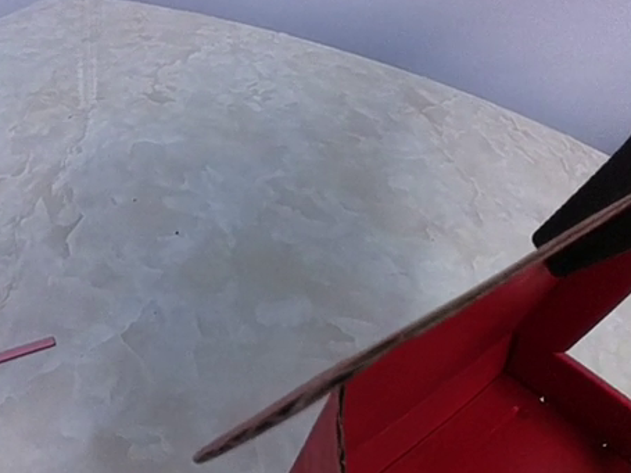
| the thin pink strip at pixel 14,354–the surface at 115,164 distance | 124 mm |
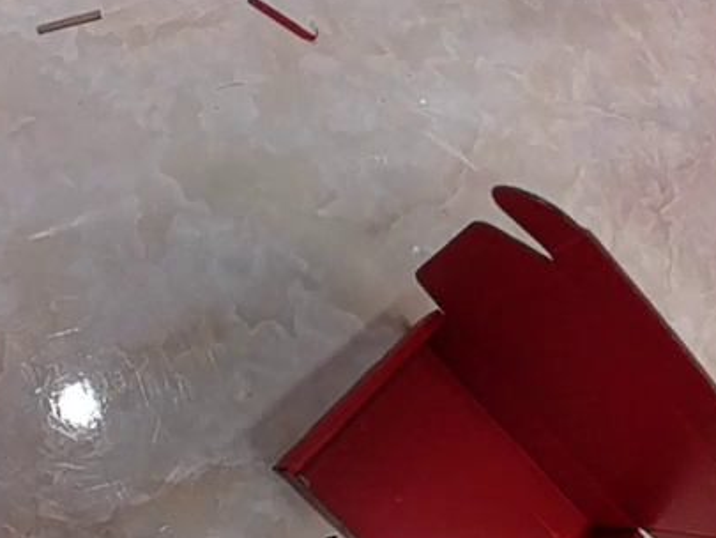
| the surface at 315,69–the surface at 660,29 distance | 271 mm |
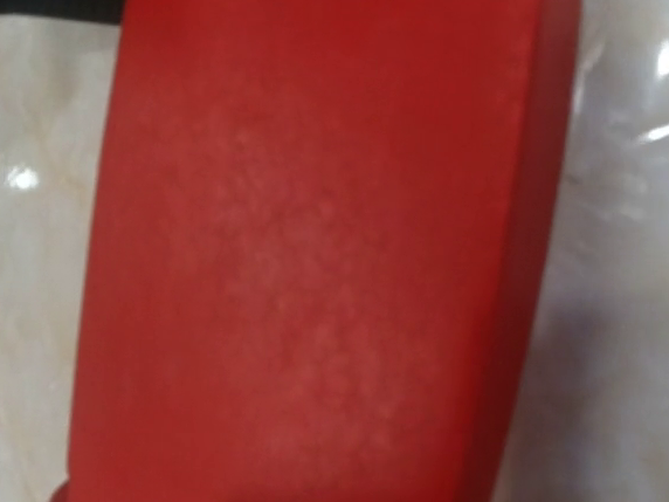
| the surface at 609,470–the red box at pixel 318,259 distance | 60 mm |
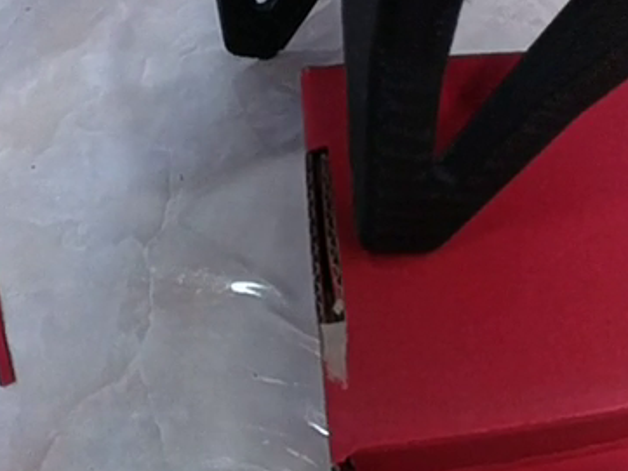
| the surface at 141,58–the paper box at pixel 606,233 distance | 141 mm |
